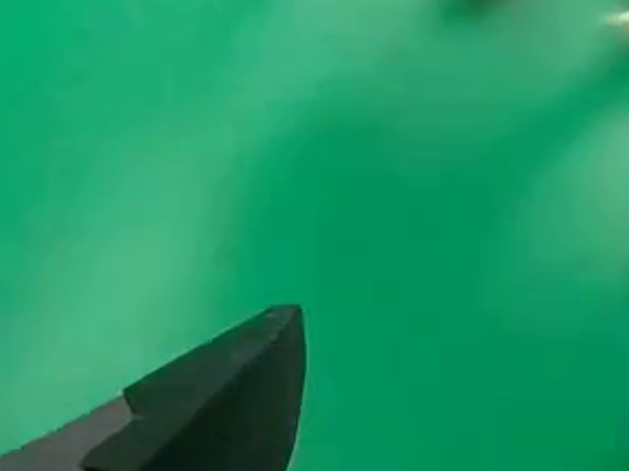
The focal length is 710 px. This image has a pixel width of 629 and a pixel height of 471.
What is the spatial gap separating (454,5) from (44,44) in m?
0.246

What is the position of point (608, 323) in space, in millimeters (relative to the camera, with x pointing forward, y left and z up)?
(393, -171, -52)

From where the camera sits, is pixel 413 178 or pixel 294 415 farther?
pixel 413 178

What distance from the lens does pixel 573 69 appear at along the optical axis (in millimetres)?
474

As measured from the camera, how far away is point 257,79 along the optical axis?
1.167ft

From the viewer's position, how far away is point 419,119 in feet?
1.286

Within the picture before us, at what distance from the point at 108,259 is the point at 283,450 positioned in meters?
0.207

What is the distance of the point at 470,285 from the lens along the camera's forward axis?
0.361m

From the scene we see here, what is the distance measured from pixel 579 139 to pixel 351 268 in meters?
0.207

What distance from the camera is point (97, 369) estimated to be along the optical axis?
0.274m

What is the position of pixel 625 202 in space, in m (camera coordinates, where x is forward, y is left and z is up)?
(0.441, -0.205, 0.022)

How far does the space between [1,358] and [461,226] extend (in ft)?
0.717

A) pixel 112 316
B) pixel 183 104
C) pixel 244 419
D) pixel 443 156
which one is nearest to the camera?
pixel 244 419

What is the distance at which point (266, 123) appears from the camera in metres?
0.347

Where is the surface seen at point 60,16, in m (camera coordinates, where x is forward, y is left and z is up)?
(0.324, 0.106, 0.094)

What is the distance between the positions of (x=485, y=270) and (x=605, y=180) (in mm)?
136

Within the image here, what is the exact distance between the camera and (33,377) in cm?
26.5

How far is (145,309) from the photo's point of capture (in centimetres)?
29.0

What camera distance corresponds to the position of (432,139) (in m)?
0.390

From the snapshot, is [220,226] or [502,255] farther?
[502,255]

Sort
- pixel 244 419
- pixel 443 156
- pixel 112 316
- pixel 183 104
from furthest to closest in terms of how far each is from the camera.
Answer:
pixel 443 156 > pixel 183 104 > pixel 112 316 > pixel 244 419

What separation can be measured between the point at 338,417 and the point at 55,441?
0.243 m

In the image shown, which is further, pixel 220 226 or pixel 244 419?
pixel 220 226
